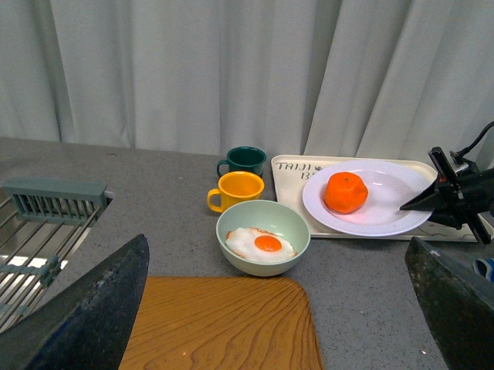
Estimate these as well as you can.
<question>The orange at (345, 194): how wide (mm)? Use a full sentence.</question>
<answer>In reality, the orange at (345, 194) is 71 mm wide.</answer>
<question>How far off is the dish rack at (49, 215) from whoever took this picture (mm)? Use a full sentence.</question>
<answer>Looking through the camera, the dish rack at (49, 215) is about 617 mm away.</answer>
